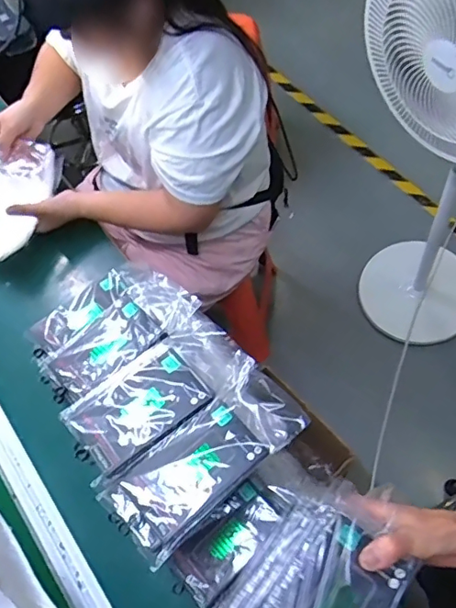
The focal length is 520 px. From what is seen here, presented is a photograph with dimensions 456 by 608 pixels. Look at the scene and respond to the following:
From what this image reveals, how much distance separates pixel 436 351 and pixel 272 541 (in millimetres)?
1120

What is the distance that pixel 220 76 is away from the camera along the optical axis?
0.80 m

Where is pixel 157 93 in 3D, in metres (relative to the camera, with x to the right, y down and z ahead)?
(-0.103, -0.313, 0.806)

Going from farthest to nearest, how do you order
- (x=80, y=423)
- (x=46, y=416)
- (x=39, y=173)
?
(x=39, y=173) → (x=46, y=416) → (x=80, y=423)

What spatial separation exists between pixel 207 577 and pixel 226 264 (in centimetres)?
65.3

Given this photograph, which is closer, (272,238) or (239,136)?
(239,136)

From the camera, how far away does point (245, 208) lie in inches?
41.21

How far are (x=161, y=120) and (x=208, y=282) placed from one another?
366 millimetres

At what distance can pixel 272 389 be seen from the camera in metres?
0.55

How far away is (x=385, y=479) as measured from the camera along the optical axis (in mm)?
1446

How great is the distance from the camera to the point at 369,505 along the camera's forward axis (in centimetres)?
48.3

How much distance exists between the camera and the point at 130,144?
0.92 m

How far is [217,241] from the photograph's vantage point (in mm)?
1068

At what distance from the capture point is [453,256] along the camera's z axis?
1.58 metres

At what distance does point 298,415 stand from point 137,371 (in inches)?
7.20

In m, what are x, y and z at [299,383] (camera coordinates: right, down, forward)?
(0.229, 0.254, 1.617)

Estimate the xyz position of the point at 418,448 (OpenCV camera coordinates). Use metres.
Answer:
(0.548, 0.416, 1.426)

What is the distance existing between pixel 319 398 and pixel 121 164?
3.185ft

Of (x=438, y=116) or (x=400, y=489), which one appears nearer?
(x=438, y=116)

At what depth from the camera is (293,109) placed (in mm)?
2040

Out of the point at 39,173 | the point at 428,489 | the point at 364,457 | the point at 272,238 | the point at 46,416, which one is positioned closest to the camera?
the point at 46,416

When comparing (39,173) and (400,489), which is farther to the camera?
(400,489)

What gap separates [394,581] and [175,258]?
0.76 m
